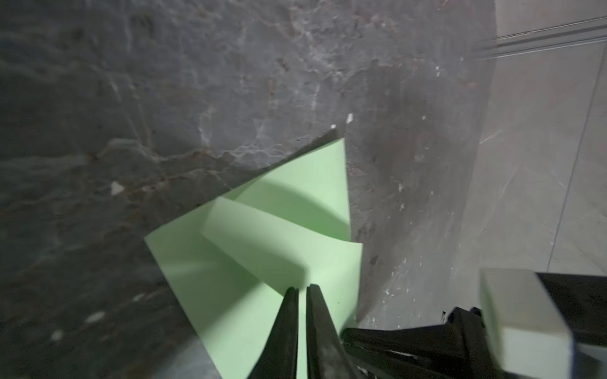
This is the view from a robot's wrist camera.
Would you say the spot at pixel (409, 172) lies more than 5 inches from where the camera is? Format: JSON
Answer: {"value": true}
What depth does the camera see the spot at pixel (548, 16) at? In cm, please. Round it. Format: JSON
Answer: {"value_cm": 46}
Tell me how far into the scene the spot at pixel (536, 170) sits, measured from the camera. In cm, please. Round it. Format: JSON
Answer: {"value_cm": 53}
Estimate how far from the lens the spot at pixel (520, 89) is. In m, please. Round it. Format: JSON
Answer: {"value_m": 0.55}
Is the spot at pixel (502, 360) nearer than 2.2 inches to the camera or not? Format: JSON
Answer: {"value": false}
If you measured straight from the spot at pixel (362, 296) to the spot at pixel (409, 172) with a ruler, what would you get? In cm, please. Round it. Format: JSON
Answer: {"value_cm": 12}
